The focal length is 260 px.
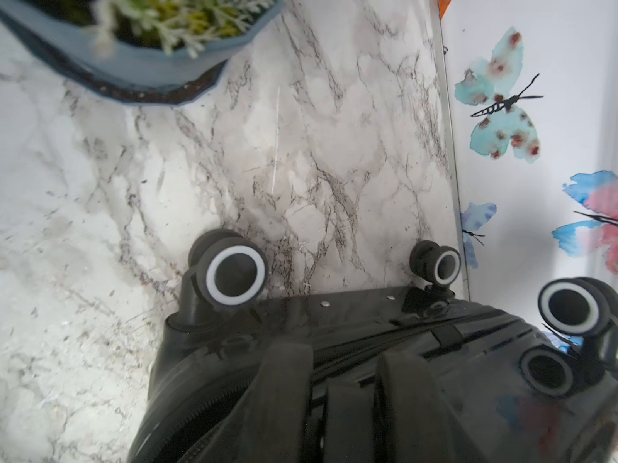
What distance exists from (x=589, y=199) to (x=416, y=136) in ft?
0.692

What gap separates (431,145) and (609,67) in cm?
17.6

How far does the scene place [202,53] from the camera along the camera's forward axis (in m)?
0.107

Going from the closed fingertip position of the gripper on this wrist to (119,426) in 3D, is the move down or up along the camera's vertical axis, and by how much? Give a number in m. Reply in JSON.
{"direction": "down", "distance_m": 0.108}

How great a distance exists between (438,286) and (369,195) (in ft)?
0.450

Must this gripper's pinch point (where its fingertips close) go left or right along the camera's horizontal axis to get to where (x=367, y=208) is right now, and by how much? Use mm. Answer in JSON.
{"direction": "right", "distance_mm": 67}

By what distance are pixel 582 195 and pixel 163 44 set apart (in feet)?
1.366

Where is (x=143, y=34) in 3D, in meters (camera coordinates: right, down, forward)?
(-0.057, -0.064, 0.098)

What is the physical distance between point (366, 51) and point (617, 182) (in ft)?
0.988

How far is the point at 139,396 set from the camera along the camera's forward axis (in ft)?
0.796

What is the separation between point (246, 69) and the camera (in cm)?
23.2

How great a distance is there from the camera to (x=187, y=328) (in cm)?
19.3

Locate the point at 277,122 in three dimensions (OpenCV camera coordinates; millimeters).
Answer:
(-28, -96, 252)

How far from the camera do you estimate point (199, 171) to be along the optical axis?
23.0cm

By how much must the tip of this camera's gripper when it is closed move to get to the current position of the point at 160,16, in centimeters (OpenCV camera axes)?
(-6.0, -12.2, 0.3)

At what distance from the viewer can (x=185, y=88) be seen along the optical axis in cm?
20.2

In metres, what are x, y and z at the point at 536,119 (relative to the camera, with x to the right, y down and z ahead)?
(0.269, -0.124, 0.283)

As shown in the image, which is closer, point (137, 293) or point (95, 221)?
point (95, 221)

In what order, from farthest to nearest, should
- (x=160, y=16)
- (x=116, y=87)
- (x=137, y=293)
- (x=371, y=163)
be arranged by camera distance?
(x=371, y=163) > (x=137, y=293) > (x=116, y=87) > (x=160, y=16)

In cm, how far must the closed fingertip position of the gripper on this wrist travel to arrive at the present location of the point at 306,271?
20.4

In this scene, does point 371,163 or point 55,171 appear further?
point 371,163

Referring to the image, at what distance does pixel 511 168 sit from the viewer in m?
0.327

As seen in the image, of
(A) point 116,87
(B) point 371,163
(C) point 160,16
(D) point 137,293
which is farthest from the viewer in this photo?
(B) point 371,163

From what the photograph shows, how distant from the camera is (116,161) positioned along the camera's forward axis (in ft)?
0.672

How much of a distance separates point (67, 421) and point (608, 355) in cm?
46.7

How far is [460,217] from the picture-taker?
0.420 metres

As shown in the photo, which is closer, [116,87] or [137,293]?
[116,87]
